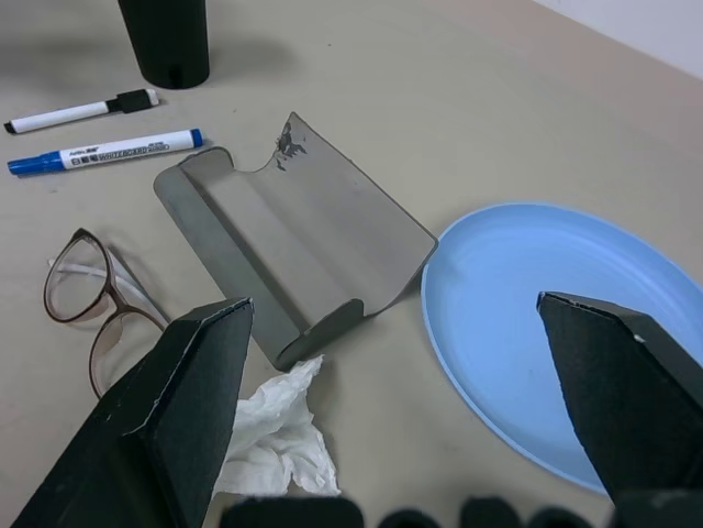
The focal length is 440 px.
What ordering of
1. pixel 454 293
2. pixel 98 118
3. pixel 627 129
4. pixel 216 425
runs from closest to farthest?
pixel 216 425 → pixel 454 293 → pixel 98 118 → pixel 627 129

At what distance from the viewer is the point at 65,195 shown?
0.28 meters

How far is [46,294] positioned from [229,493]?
0.15m

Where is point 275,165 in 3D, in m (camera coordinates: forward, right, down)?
(0.311, -0.052, -0.071)

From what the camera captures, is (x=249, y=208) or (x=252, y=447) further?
(x=249, y=208)

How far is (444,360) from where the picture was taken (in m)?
0.22

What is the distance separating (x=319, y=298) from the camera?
0.25m

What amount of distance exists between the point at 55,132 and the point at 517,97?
1.399 ft

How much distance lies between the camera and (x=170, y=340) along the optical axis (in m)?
0.07

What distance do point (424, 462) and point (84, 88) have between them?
0.38 metres

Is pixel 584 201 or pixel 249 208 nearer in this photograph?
pixel 249 208

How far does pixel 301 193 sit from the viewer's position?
11.70 inches

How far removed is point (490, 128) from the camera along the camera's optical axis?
40.4 cm

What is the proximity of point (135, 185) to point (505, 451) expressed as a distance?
10.83 inches

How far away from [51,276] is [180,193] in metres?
0.08

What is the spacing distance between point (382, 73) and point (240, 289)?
0.31m

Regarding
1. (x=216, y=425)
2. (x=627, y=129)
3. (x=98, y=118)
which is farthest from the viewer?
(x=627, y=129)

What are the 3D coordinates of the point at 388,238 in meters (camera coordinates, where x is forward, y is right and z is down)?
(0.259, 0.024, -0.016)

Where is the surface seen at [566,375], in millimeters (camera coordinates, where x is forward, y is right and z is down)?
(90, 46, 23)

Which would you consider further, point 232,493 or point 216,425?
point 232,493

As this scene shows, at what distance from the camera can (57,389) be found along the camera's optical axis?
200 mm

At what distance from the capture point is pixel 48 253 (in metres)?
0.25

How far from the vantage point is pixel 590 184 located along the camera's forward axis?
373 millimetres
